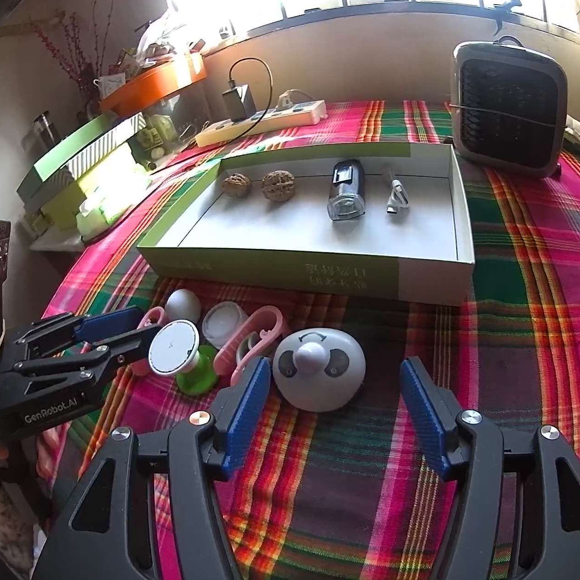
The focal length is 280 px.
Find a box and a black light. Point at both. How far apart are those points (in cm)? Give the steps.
Box: pixel (381, 281), depth ~ 14.9 cm
Black light: pixel (346, 196), depth ~ 19.9 cm
Difference in the image plane ~ 6.6 cm
Depth difference = 19.9 - 14.9 = 5.0 cm
Total distance = sqrt(difference in the image plane**2 + depth difference**2) = sqrt(6.6**2 + 5.0**2) = 8.3 cm
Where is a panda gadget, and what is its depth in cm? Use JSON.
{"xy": [318, 369], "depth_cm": 12.2}
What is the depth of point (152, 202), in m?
0.338
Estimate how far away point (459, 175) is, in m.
0.170
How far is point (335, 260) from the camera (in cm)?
14.4
